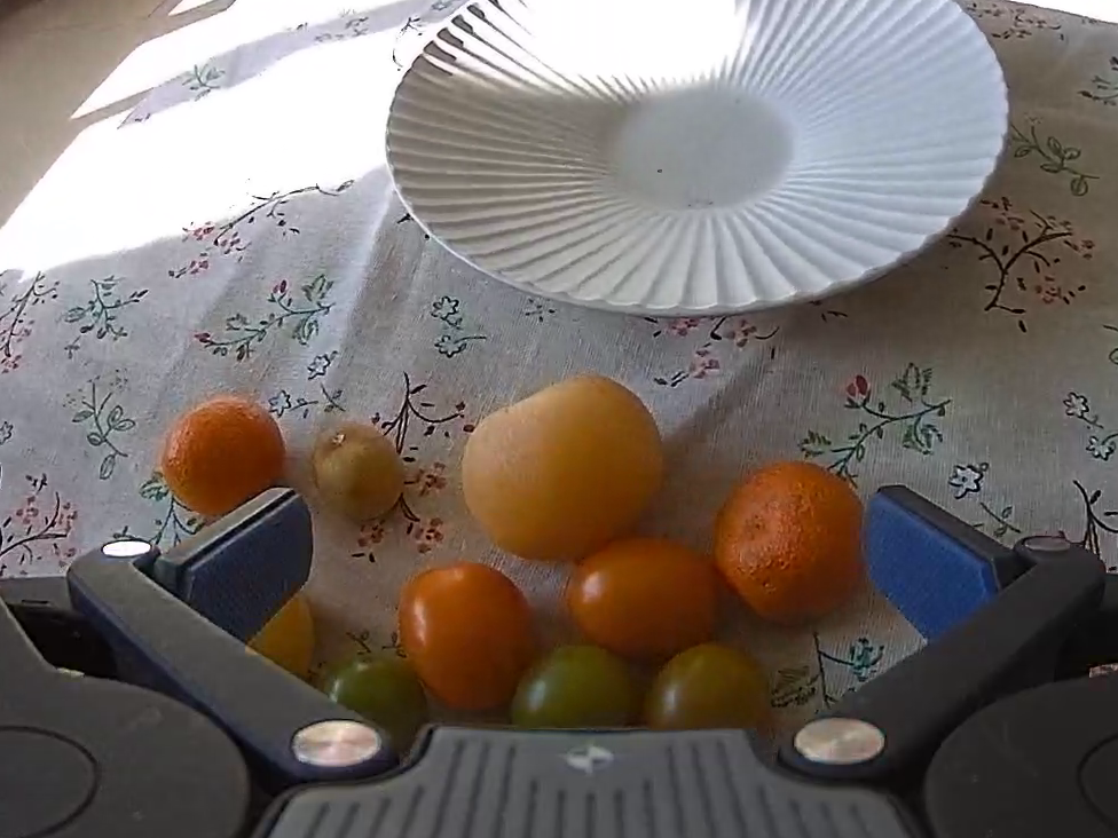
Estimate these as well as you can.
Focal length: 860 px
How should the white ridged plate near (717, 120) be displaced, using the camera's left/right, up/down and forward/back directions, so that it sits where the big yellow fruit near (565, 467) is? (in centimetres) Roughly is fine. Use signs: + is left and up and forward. [5, -10, -12]
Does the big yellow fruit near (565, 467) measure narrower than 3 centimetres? No
